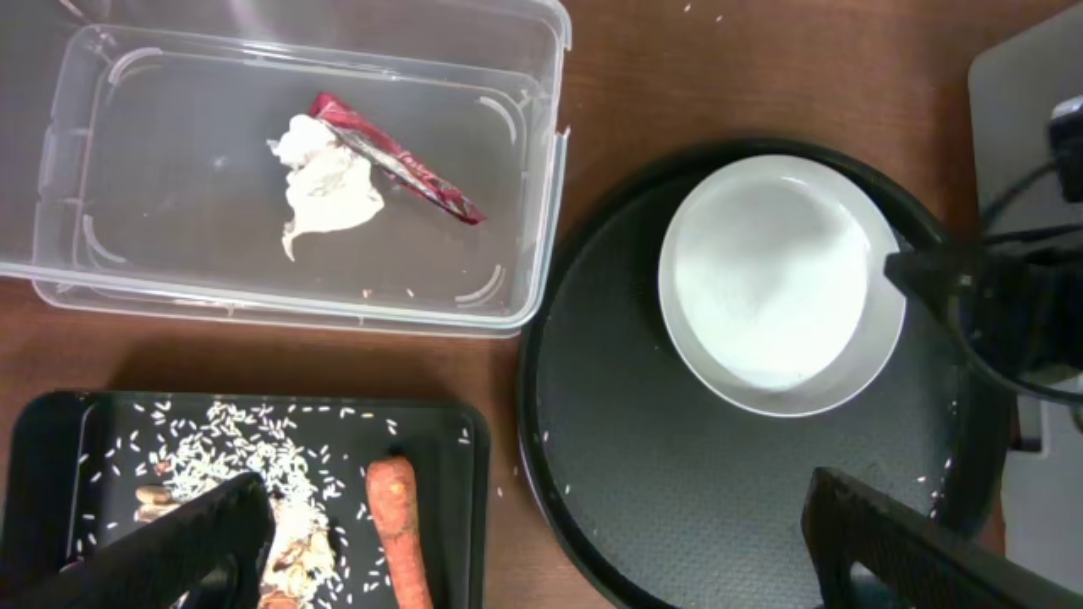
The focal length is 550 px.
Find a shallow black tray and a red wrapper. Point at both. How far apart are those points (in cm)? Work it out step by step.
Shallow black tray: at (73, 423), depth ≈ 33.8 cm
Red wrapper: at (374, 144), depth ≈ 35.2 cm
Offset in the image plane ≈ 25.5 cm
Depth offset = 35.2 − 33.8 = 1.4 cm
Distance = √(offset in the image plane² + depth offset²) = √(25.5² + 1.4²) = 25.5 cm
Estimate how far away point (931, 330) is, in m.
0.420
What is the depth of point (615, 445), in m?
0.385
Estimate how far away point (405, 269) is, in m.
0.377
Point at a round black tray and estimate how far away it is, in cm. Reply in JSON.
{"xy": [670, 474], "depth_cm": 38.7}
